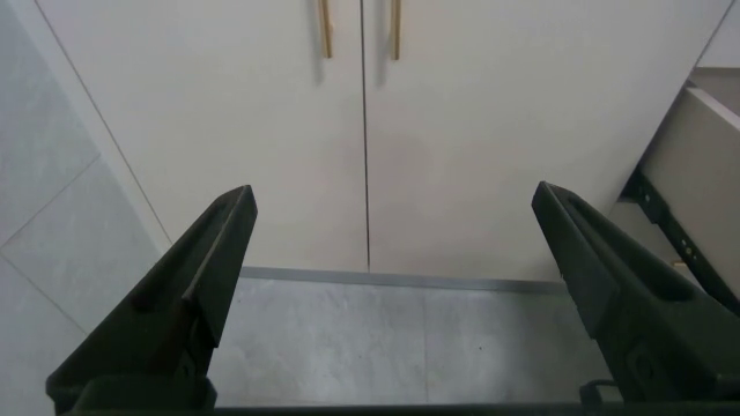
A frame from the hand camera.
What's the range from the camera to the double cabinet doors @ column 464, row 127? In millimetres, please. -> ~534 millimeters
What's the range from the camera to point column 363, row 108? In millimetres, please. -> ~524 millimeters
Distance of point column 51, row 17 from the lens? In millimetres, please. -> ~462 millimeters
